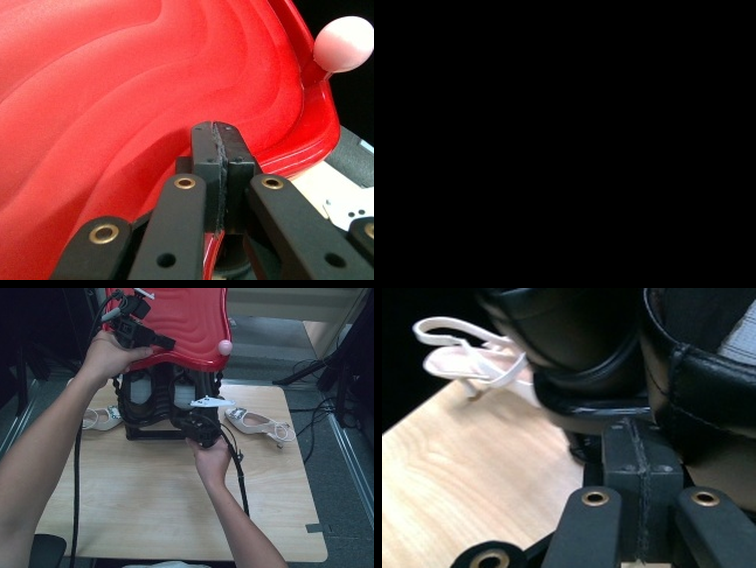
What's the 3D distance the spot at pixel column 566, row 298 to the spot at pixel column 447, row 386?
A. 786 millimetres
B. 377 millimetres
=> B
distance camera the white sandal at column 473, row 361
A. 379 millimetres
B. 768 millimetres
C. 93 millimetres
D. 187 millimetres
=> A
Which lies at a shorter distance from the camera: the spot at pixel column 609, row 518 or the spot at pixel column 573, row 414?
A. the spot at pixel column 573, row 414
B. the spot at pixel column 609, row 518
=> B
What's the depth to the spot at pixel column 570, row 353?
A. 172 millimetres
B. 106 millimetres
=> A
